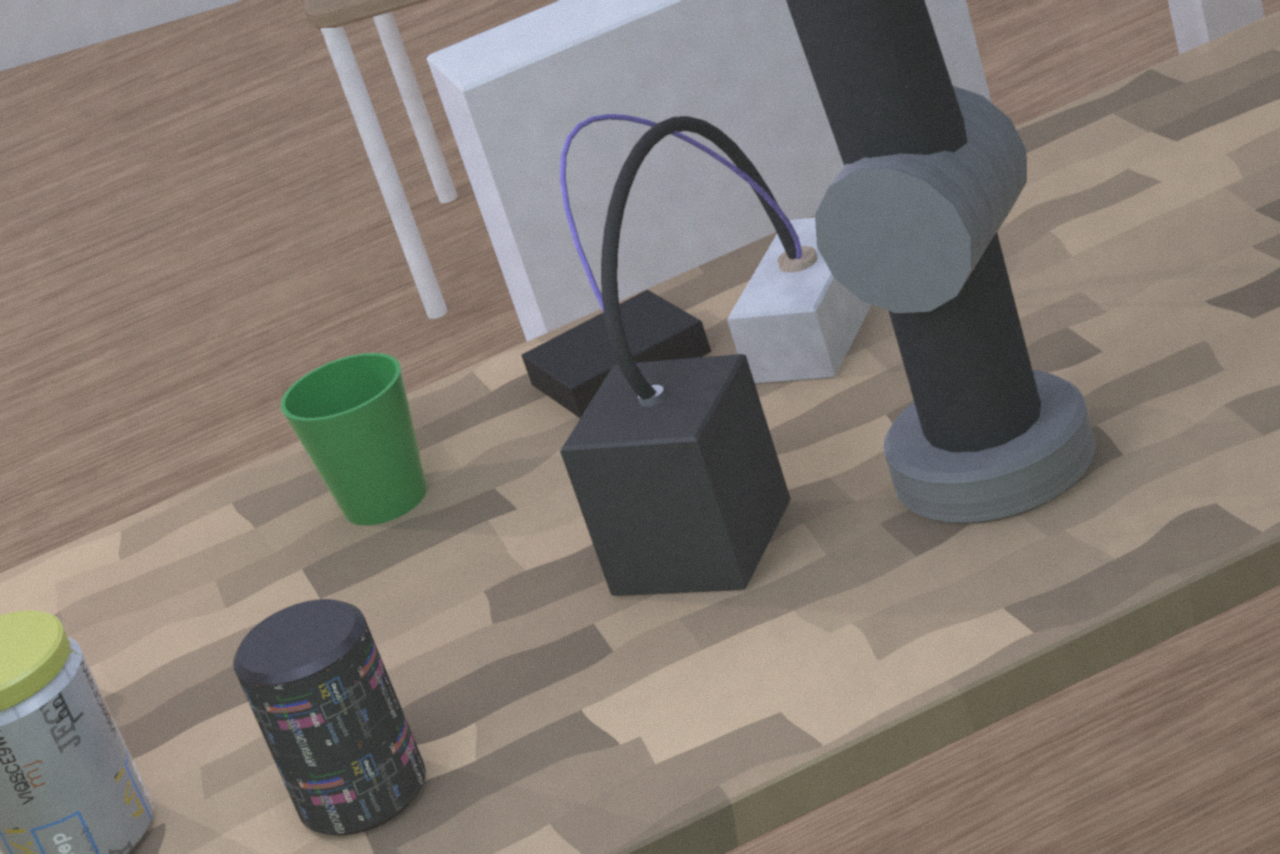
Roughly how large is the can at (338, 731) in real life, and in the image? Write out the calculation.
True size ≈ 12.7 cm
Opposite edges: (284, 608), (379, 825)
Size in the image = sqrt((379 - 284)^2 + (825 - 608)^2) = 237 px
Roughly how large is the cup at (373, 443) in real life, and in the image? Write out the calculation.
True size ≈ 11.1 cm
Opposite edges: (327, 364), (412, 508)
Size in the image = sqrt((412 - 327)^2 + (508 - 364)^2) = 167 px
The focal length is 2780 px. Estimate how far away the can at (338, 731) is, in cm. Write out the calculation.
Depth = focal length * true size / size in the image = 2780 * 12.7 / 237 = 149.0 cm
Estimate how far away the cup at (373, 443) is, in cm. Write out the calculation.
Depth = focal length * true size / size in the image = 2780 * 11.1 / 167 = 184.8 cm
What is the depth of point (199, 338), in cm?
392.1
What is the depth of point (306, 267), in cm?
402.8
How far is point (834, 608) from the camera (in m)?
1.554
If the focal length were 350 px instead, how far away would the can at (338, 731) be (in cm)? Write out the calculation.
Depth = focal length * true size / size in the image = 350 * 12.7 / 237 = 18.8 cm
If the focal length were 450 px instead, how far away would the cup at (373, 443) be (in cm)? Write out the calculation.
Depth = focal length * true size / size in the image = 450 * 11.1 / 167 = 29.9 cm
